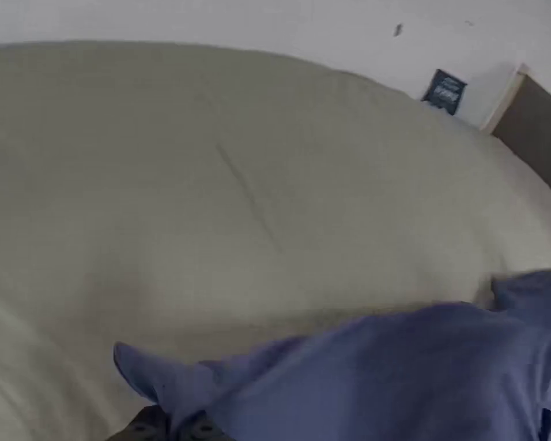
Operator: I'd like to know which is nearer the camera: the surface at (x=319, y=348) or the surface at (x=47, y=181).
Robot: surface at (x=319, y=348)
Operator: Let me know the depth of the surface at (x=27, y=111). Report lengths in inches. Digits only.
Robot: 14.8
Operator: What's the camera's distance to the surface at (x=138, y=89) (inches)? Digits only.
Robot: 19.3
Operator: does the surface at (x=49, y=207) exceed 20 in in distance from the camera
Robot: no
